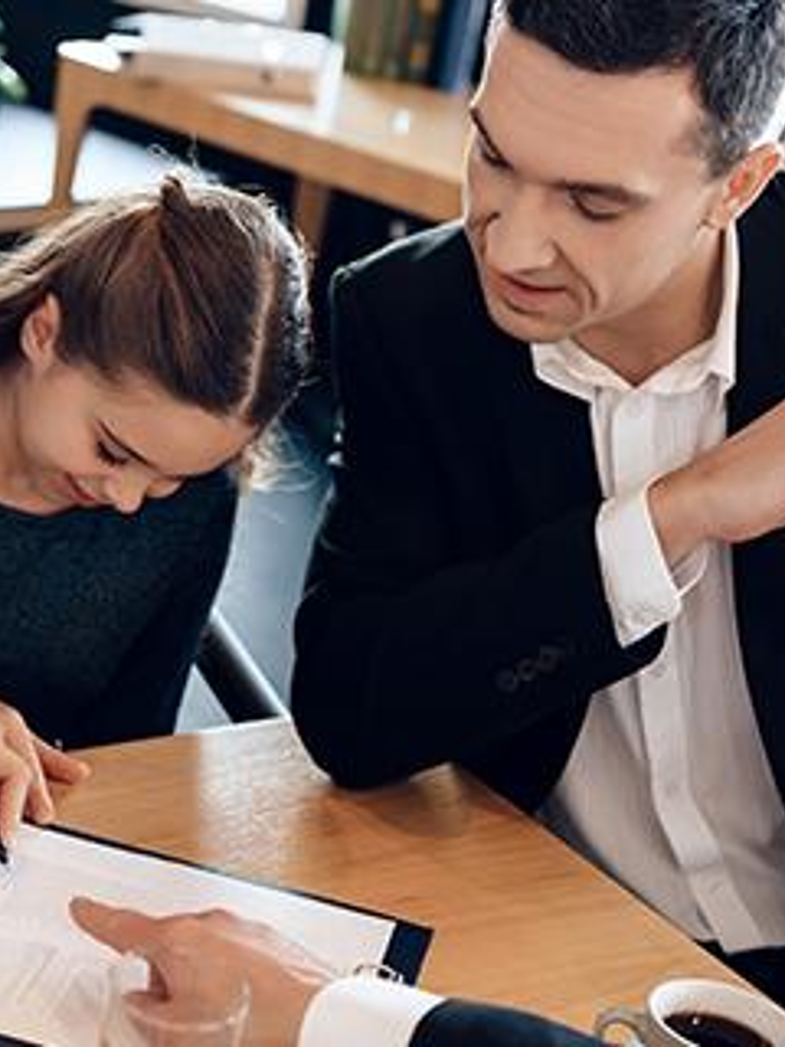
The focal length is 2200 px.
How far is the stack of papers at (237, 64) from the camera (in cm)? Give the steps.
Edges: (105, 39), (340, 72)
Physical size ~ 37.7 cm
Size in pixels = sqrt((340 - 105)**2 + (72 - 39)**2) = 237 px
Distance from the camera = focal length * physical size / size in pixels = 2200 * 37.7 / 237 = 350.0 cm
